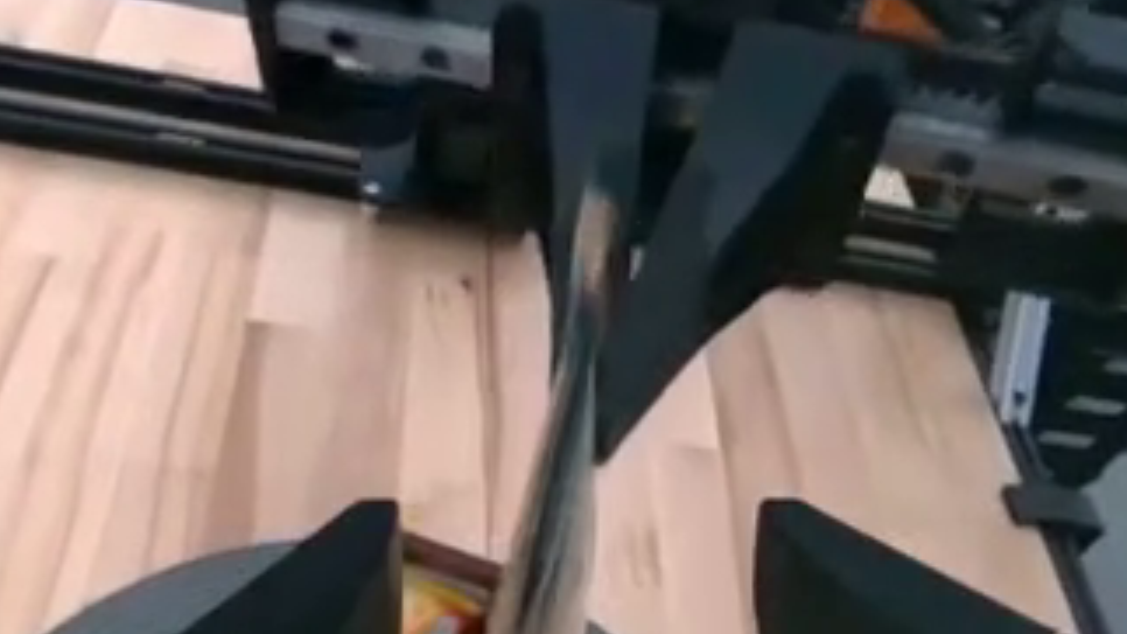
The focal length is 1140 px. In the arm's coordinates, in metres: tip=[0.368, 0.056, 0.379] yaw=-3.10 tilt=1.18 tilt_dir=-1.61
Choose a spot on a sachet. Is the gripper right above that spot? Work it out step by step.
Sachet: at (561, 474)
Going straight down, the gripper lands: below the picture
Error right in the picture ≈ 0.007 m
Error up in the picture ≈ 0.040 m
Picture right, in the arm's axes = (cos(yaw), sin(yaw)) = (cos(-3.10), sin(-3.10)) = (-0.999, -0.042)
Picture up, in the arm's axes = (-sin(yaw), cos(yaw)) = (0.042, -0.999)
Move = error right * picture right + error up * picture up = 0.007 * (-0.999, -0.042) + 0.040 * (0.042, -0.999) = (-0.005, -0.040) m
Goal = tip + move = (0.368, 0.056) + (-0.005, -0.040) = (0.363, 0.016) m
Distance to move = sqrt((-0.005)^2 + (-0.040)^2) = 0.040 m
Lined up (within 0.02 m)? 0.040 >= 0.02, so no
